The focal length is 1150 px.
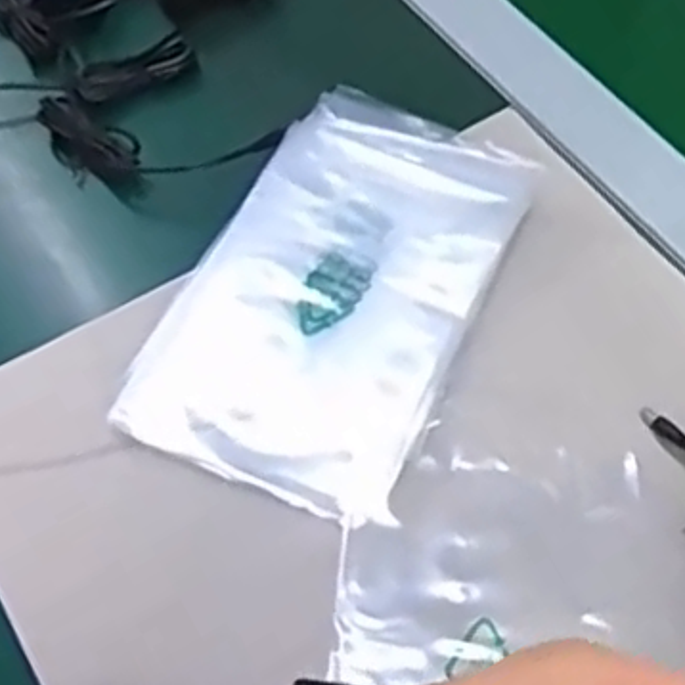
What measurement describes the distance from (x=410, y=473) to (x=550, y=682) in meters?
0.159

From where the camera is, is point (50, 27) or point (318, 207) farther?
point (50, 27)

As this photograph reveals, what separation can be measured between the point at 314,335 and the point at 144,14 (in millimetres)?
259

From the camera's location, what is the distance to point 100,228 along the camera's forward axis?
638mm

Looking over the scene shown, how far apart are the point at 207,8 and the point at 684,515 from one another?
0.418 m

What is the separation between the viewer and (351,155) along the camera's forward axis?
63.3 centimetres

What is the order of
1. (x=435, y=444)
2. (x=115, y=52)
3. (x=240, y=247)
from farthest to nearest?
(x=115, y=52)
(x=240, y=247)
(x=435, y=444)

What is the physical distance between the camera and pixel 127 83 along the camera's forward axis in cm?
67.8

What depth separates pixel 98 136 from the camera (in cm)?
63.9

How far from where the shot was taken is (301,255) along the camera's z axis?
60.0cm

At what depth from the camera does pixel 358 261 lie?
0.598m

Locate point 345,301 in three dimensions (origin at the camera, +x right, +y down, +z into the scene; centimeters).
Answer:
(0.2, -2.1, 58.3)

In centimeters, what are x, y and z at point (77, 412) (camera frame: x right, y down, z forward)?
(-12.5, 3.3, 55.8)

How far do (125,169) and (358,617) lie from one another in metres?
0.280

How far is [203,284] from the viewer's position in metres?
0.587

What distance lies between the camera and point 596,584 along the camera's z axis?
49.3 centimetres

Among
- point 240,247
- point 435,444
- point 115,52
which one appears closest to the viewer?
point 435,444

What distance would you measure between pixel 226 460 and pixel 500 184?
0.696ft

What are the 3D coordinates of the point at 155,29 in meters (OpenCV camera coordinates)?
(-0.113, -0.190, 0.702)

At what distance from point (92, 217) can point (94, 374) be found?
116 mm

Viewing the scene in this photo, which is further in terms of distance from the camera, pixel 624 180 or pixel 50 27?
pixel 50 27

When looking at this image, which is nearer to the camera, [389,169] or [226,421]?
[226,421]

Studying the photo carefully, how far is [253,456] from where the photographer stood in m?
0.535
